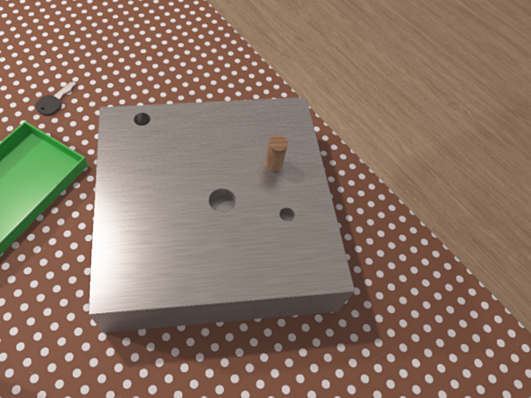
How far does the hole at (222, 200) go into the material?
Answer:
1.3 centimetres
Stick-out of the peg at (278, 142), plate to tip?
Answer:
3.2 centimetres
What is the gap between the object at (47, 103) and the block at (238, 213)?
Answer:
7.4 centimetres
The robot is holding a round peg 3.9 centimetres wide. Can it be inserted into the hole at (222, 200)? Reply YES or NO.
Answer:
NO
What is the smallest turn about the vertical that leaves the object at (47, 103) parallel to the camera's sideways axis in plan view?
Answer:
58°
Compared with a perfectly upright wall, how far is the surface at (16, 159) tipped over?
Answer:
90°
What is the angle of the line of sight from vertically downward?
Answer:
30°
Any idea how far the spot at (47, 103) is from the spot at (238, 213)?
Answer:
26.5 centimetres
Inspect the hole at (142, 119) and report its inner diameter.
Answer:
1.6 centimetres
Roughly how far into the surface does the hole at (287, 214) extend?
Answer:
1.0 centimetres
